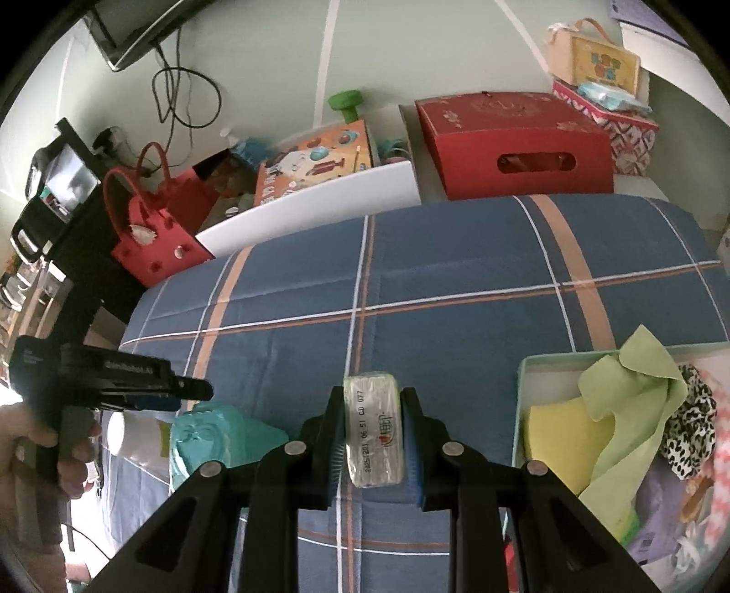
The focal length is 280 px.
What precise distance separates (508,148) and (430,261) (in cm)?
25.4

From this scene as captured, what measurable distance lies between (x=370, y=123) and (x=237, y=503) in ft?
2.215

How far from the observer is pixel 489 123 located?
330 millimetres

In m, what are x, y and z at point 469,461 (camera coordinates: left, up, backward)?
(-0.029, -0.041, -0.071)

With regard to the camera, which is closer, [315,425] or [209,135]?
[315,425]

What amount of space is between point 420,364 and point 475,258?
0.407 ft

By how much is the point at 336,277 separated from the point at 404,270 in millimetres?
77

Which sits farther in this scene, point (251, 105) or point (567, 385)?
point (251, 105)

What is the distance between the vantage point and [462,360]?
0.219 metres

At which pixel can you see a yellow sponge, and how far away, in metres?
(564,434), 0.137 metres

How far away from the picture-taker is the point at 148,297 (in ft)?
1.554

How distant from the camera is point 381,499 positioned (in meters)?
0.183

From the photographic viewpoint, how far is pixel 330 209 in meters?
0.390

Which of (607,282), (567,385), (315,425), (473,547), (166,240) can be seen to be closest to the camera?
(473,547)

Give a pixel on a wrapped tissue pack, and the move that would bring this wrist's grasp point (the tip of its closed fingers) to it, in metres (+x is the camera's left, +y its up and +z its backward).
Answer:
(372,434), offset (0.000, -0.008, 0.024)

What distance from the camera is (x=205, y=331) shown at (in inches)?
13.31

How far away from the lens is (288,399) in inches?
9.89

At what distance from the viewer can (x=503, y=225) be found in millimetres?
277

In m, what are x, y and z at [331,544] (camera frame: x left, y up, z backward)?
(0.031, -0.180, -0.172)
